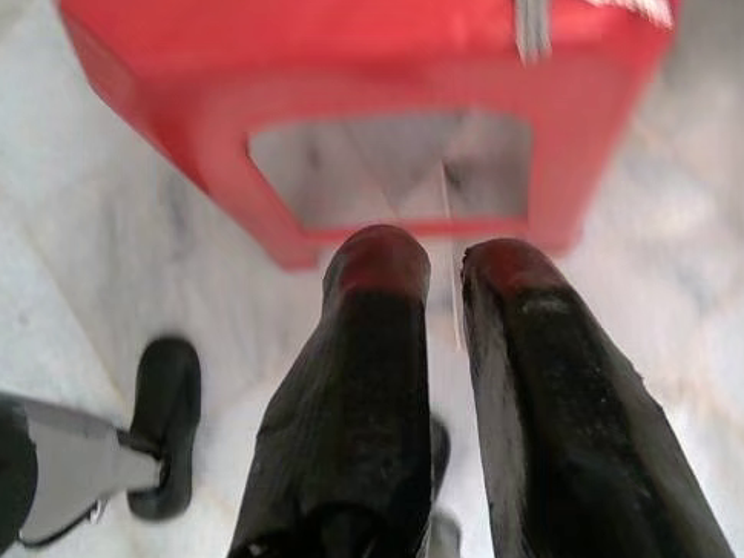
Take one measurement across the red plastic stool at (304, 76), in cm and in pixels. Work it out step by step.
Real span ≈ 25.4 cm
Edges: (89, 76), (648, 76)
Span in pixels = 648 - 89 = 559 px
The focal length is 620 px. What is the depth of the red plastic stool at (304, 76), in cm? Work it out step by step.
Distance = focal length × real span / span in pixels = 620 × 25.4 / 559 = 28.2 cm
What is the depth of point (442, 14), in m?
0.255
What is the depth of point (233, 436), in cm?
67.2
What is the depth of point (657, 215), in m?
0.662
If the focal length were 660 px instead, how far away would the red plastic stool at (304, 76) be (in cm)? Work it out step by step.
Distance = focal length × real span / span in pixels = 660 × 25.4 / 559 = 30.0 cm
